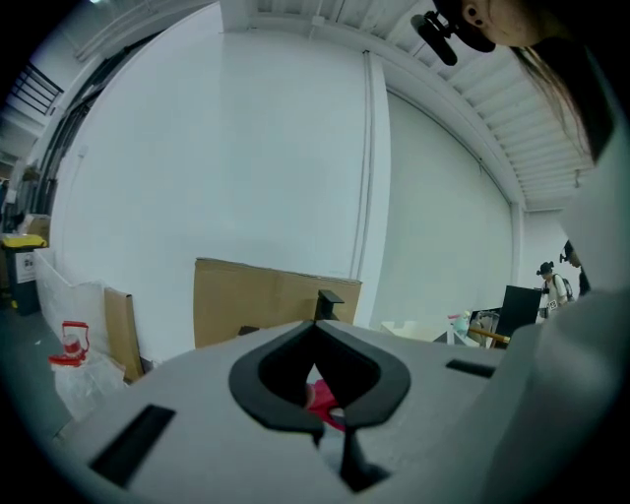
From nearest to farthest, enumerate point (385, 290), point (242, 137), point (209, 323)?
point (209, 323) < point (242, 137) < point (385, 290)

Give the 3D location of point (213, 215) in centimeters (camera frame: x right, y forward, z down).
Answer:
(-36.2, 46.6, -12.3)

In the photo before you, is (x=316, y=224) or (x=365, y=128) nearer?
(x=316, y=224)

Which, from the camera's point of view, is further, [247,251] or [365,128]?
[365,128]

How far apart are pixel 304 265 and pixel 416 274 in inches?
32.30

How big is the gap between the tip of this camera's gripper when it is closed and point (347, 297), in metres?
0.462

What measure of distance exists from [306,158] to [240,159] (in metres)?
0.258

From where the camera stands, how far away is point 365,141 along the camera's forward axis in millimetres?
596

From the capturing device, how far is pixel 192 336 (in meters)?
0.439

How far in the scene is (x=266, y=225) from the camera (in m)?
0.509

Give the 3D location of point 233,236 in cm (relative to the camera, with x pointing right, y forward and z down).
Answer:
(-28.2, 48.4, -4.4)

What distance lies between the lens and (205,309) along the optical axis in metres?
0.441

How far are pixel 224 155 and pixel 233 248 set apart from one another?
14.63 inches

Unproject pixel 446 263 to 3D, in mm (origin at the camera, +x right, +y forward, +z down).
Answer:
(1074, 963, 115)

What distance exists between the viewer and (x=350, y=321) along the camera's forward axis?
540 mm

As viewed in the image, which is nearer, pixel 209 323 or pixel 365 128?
pixel 209 323

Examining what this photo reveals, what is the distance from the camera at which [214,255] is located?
466 mm

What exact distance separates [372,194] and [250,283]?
0.582m

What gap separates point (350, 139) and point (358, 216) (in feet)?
1.226

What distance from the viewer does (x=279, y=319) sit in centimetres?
48.5

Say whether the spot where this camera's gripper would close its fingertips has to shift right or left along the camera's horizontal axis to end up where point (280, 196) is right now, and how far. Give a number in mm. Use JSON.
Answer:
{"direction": "left", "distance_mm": 132}

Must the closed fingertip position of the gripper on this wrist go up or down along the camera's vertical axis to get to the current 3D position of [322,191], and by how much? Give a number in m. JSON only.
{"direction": "up", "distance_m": 0.279}

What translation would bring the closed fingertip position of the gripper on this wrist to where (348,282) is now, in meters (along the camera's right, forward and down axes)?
(0.123, 0.427, 0.070)

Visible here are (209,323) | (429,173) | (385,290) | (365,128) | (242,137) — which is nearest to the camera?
(209,323)

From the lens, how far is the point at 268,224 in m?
0.511

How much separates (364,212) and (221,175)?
1.895 feet

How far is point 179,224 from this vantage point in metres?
0.436
